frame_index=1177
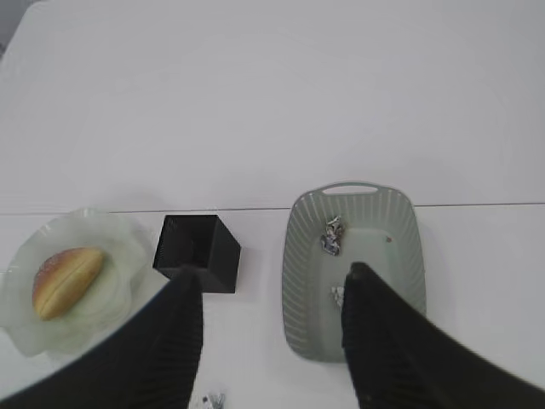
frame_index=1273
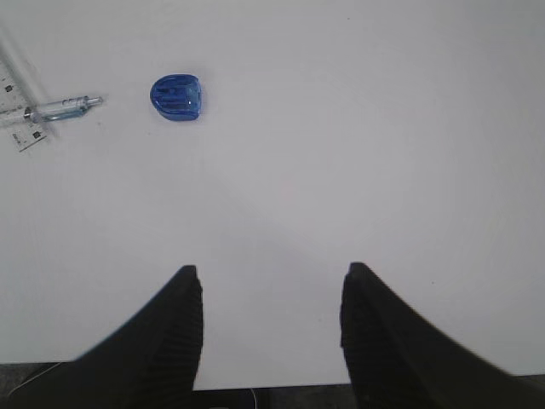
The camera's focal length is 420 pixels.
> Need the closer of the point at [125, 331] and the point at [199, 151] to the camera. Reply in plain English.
Out of the point at [125, 331] and the point at [199, 151], closest to the camera is the point at [125, 331].
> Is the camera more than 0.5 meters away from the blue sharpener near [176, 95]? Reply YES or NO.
NO.
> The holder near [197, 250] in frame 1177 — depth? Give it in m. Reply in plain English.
Along the camera's viewing axis, the holder near [197, 250] in frame 1177 is 0.616 meters out.
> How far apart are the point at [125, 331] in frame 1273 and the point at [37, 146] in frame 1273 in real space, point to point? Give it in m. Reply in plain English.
The actual distance between the point at [125, 331] in frame 1273 and the point at [37, 146] in frame 1273 is close to 0.328 meters.
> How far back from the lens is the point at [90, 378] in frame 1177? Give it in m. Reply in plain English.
The point at [90, 378] in frame 1177 has a depth from the camera of 0.067 meters.
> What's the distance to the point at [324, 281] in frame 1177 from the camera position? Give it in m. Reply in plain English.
The camera is separated from the point at [324, 281] in frame 1177 by 0.561 meters.
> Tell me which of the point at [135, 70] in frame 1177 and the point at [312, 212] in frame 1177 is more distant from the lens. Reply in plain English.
Measured from the camera, the farther of the point at [135, 70] in frame 1177 and the point at [312, 212] in frame 1177 is the point at [135, 70] in frame 1177.
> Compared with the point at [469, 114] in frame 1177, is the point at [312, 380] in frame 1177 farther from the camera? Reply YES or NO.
NO.
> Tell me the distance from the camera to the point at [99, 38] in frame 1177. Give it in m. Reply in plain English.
Judging by eye, the point at [99, 38] in frame 1177 is 0.940 meters from the camera.
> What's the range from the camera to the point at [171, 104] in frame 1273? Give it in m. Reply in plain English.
In camera coordinates, the point at [171, 104] in frame 1273 has a depth of 0.347 meters.
